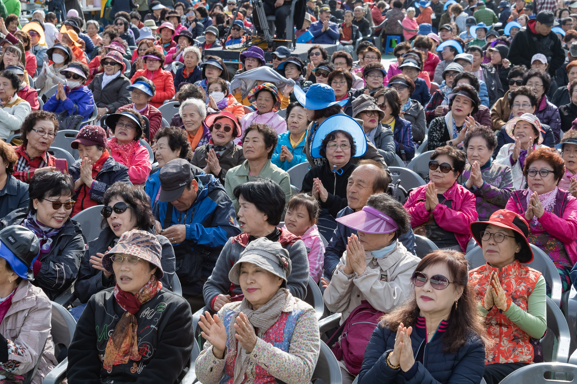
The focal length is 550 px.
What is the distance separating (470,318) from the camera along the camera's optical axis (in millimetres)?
2316

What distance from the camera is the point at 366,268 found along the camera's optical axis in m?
2.68

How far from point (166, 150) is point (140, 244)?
204 centimetres

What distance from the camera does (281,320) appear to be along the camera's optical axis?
2.30 m

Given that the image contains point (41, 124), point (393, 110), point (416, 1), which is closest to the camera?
point (41, 124)

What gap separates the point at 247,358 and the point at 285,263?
0.42 meters

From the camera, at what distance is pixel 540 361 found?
2756 mm

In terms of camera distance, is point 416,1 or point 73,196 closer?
point 73,196

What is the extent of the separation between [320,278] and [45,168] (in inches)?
78.2

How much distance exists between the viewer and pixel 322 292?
328 centimetres

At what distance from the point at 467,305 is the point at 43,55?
967cm

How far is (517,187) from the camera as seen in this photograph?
4641 mm

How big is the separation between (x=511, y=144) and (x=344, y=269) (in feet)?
9.29

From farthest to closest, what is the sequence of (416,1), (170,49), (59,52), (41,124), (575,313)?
(416,1)
(170,49)
(59,52)
(41,124)
(575,313)

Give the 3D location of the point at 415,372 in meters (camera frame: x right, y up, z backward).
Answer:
(0.49, -0.69, -2.13)

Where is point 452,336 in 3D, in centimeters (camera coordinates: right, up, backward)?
(67, -59, -226)

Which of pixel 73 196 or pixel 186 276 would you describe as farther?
pixel 73 196

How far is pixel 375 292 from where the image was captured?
2.62 metres

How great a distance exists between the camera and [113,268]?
8.84ft

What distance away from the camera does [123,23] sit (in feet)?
40.1

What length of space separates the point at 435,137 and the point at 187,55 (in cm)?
448

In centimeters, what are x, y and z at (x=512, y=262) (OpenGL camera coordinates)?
(116, -36, -286)

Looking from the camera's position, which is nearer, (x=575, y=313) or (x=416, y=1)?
(x=575, y=313)
